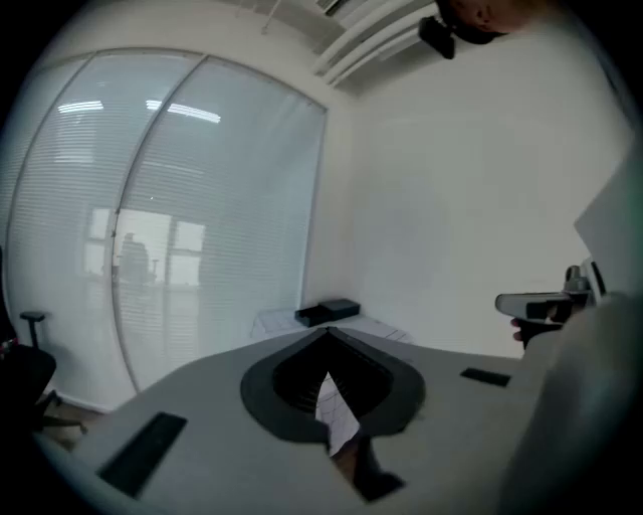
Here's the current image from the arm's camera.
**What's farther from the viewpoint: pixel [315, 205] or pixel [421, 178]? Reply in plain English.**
That's pixel [315, 205].

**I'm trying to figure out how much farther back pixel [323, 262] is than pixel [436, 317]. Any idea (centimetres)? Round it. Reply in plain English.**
44 centimeters more distance.

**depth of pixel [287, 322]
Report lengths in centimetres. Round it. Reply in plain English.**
79 centimeters from the camera.

